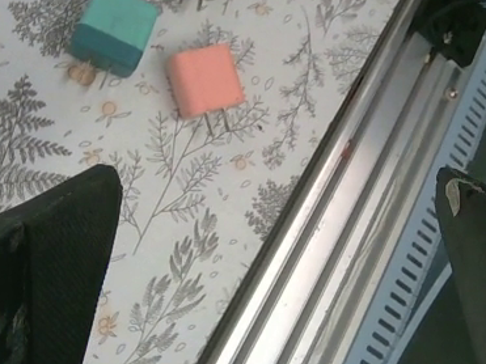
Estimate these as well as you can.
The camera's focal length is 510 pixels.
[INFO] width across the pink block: 4.4 centimeters.
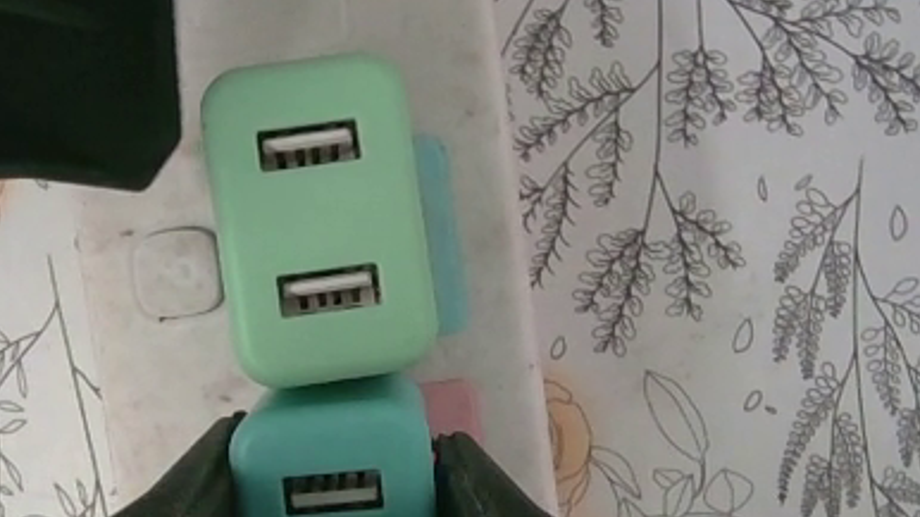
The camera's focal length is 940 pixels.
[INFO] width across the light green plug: 2.6 centimeters.
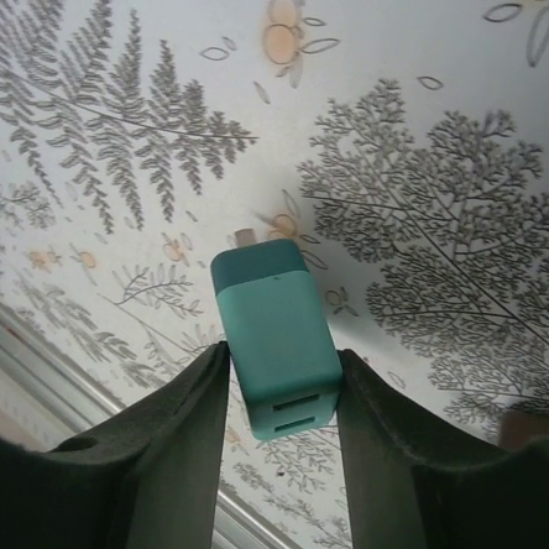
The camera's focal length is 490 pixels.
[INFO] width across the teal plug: 2.6 centimeters.
